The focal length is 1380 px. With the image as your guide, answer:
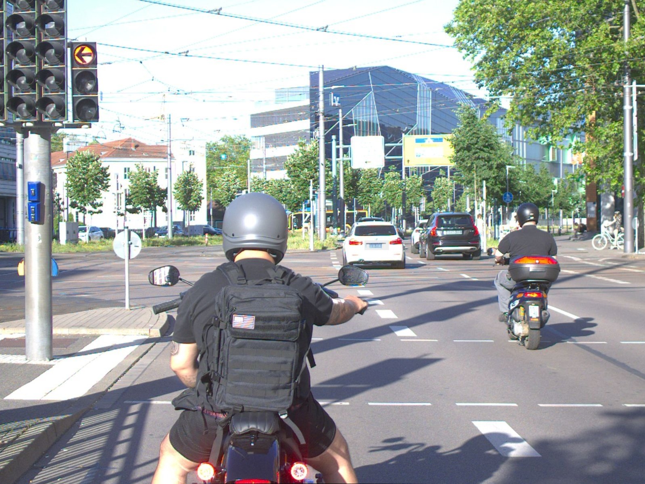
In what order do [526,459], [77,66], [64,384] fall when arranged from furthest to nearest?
[77,66], [64,384], [526,459]

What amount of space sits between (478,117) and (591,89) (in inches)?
507

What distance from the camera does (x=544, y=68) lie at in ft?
225

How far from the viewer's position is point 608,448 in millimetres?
9281

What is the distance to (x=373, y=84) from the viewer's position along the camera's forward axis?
43.4 metres

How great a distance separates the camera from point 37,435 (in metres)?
8.84

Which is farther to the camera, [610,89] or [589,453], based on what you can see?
[610,89]

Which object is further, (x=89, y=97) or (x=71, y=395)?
(x=89, y=97)

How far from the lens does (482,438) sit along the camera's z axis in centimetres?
971

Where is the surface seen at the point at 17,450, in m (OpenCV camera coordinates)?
(-1.85, 1.26, 8.35)

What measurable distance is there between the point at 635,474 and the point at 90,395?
16.3 feet

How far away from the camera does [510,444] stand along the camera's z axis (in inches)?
371

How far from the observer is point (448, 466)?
28.4 ft

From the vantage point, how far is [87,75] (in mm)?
13674

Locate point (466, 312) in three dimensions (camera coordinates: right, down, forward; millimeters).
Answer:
(2258, 1094, 21684)

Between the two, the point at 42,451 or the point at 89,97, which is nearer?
the point at 42,451

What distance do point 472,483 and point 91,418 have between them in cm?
349

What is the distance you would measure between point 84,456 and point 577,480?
306 cm

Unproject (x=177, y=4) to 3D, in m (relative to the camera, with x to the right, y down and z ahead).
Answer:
(-3.23, -5.27, 30.78)

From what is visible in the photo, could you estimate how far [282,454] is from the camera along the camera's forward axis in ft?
16.3

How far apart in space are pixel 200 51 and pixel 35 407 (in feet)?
74.2

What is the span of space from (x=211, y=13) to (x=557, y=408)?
17.6m

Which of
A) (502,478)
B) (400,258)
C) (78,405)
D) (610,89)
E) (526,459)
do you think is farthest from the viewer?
(610,89)
